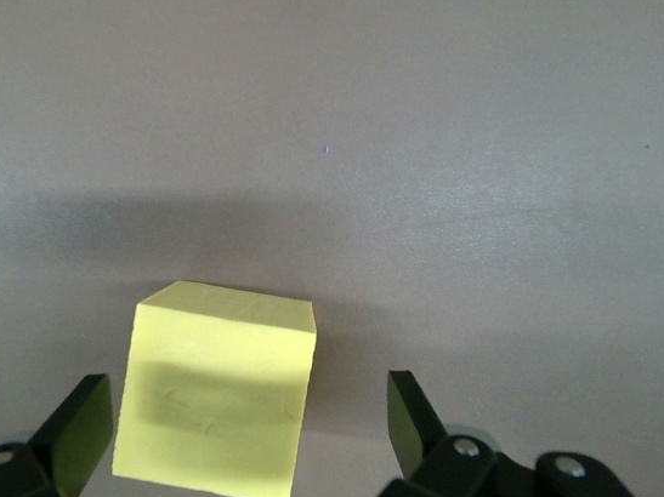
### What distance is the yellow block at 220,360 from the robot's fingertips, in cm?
The gap from the gripper tips to the yellow block at 220,360 is around 1.5 centimeters.

